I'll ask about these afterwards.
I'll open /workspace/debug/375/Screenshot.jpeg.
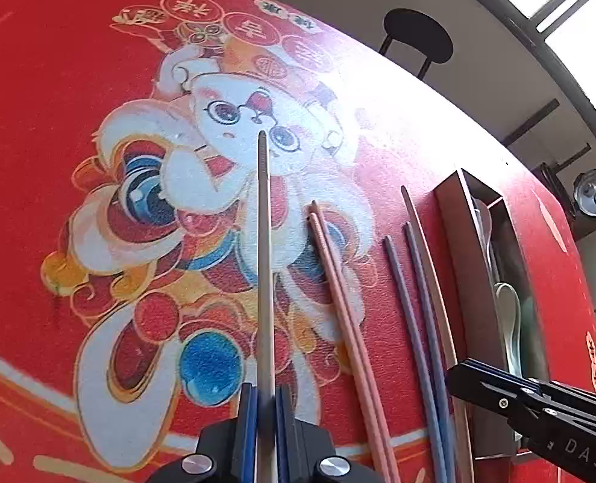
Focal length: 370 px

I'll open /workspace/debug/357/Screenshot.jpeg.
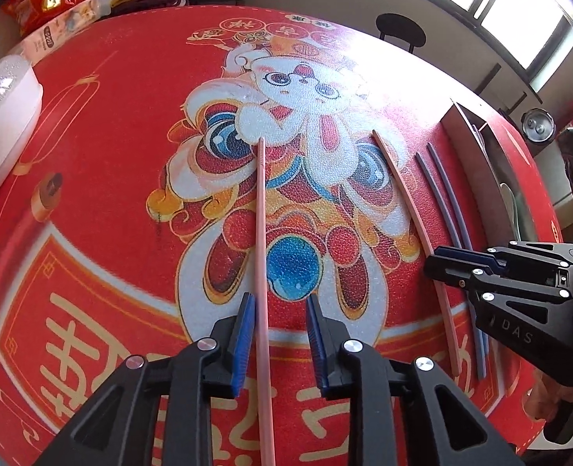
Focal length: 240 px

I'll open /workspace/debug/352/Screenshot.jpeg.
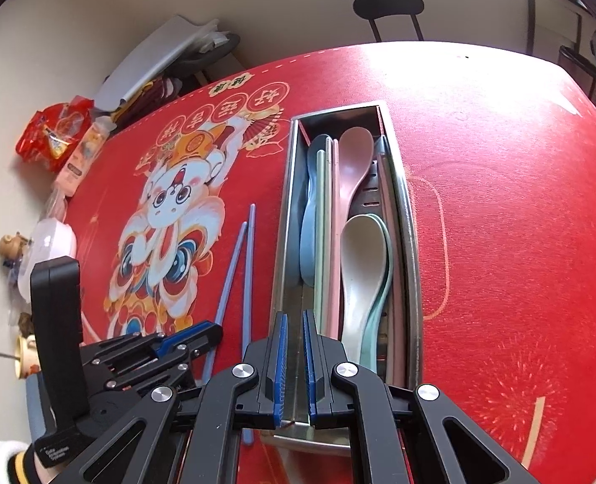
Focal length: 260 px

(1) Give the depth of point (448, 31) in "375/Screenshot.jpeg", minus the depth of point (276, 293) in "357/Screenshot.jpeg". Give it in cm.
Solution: 94.2 cm
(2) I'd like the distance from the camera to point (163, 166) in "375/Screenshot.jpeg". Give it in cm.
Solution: Roughly 22.5 cm
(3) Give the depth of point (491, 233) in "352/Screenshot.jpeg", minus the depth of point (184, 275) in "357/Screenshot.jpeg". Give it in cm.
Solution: 4.4 cm
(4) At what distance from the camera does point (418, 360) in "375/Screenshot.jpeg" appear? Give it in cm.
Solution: Roughly 24.6 cm
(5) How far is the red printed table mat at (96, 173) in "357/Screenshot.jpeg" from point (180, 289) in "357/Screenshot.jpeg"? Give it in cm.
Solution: Roughly 11.7 cm
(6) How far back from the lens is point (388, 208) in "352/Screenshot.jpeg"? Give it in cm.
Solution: Roughly 20.0 cm
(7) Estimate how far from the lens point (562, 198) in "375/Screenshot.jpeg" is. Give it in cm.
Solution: Roughly 120.3 cm
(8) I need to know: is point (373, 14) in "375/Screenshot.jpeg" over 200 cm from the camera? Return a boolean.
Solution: False
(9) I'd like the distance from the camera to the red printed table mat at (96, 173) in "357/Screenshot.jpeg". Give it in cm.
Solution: Roughly 13.9 cm
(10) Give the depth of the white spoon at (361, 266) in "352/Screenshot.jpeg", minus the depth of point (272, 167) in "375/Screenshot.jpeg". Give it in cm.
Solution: -9.1 cm
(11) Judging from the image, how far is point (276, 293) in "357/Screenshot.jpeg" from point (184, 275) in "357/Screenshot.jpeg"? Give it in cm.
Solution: Roughly 5.4 cm
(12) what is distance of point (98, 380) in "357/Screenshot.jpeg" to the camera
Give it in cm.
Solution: Roughly 9.0 cm
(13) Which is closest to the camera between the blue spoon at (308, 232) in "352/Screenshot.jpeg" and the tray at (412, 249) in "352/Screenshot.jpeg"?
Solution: The tray
